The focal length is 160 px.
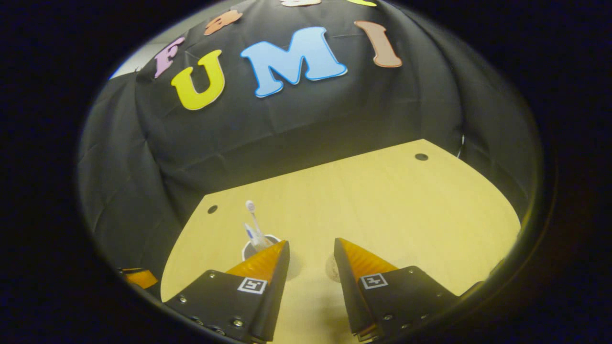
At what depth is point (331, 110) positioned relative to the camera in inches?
20.55

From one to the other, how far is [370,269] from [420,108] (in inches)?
29.99

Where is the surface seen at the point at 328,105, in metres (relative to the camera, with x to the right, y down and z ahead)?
(0.081, -0.296, 0.510)

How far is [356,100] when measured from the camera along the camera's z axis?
0.494 meters

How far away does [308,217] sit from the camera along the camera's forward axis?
1.309 ft

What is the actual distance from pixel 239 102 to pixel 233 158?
0.929 feet

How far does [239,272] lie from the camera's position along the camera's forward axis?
0.079 m

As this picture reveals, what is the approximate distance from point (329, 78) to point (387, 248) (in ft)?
1.970

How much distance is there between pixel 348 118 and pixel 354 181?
0.278 m

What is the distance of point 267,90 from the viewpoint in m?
0.473

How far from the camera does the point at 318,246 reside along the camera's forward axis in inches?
12.11

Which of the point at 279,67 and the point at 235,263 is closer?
the point at 235,263

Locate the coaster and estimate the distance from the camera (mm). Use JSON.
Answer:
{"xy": [330, 268], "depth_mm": 247}

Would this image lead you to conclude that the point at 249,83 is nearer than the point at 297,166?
Yes

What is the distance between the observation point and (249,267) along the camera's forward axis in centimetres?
8.8

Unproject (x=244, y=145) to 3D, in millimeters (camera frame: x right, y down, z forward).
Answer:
(-262, -148, 600)

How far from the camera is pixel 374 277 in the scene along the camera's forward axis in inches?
2.54

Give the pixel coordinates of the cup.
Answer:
[253,244]

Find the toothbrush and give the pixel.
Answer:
(250, 206)

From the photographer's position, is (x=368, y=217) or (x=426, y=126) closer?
(x=368, y=217)
